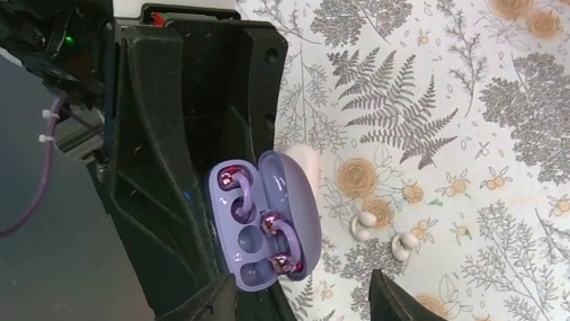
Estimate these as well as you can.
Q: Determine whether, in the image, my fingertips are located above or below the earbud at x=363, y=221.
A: The fingertips appear below the earbud at x=363, y=221 in the image.
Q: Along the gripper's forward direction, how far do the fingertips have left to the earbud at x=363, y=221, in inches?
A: The earbud at x=363, y=221: 7.6 in.
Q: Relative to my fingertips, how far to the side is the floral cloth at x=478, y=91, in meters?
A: Roughly 0.168 m to the right.
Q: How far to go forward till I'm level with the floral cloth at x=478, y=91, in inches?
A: The floral cloth at x=478, y=91: 11.8 in.
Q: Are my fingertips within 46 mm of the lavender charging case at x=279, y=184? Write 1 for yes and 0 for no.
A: 0
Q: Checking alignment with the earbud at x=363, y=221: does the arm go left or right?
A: Looks like right.
